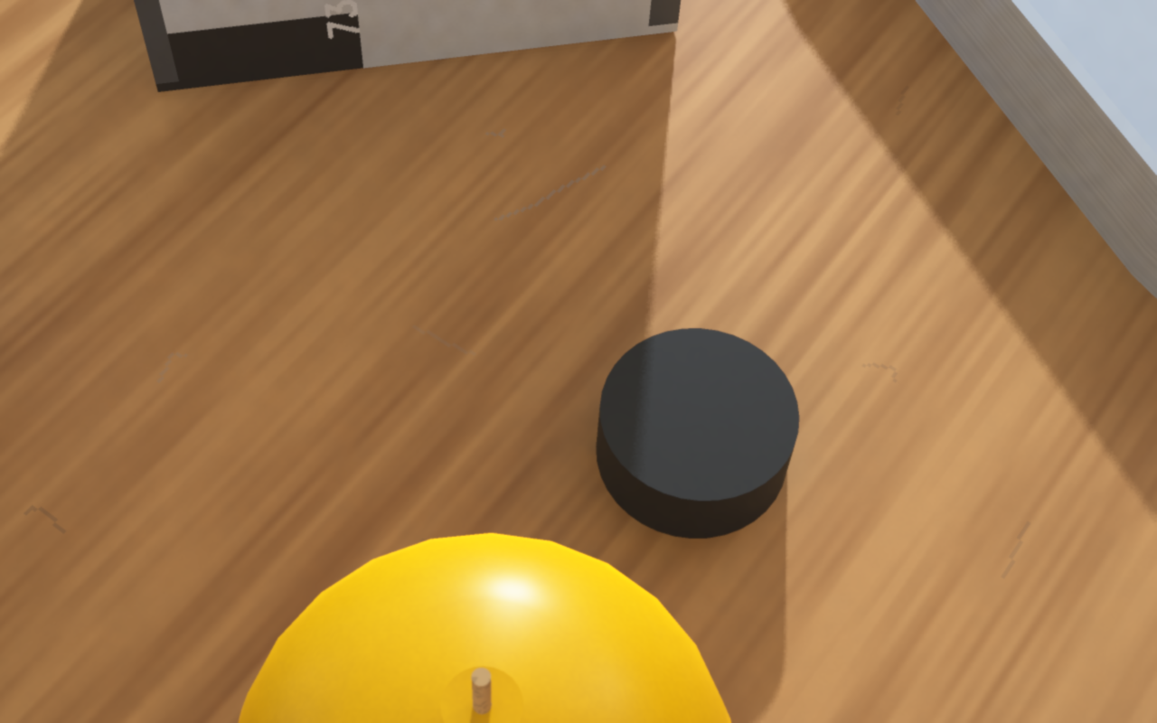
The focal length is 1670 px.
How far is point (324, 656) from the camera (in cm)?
23.3
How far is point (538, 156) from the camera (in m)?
0.365
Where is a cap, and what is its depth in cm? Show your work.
Pixel: (696, 432)
Opposite edges: (664, 533), (723, 332)
Span in the image = √((723 - 664)² + (533 - 332)²) = 209 px
Actual span ≈ 4.0 cm
Depth = focal length · actual span / span in the image = 1670 · 4.0 / 209 = 32.0 cm
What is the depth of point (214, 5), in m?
0.351
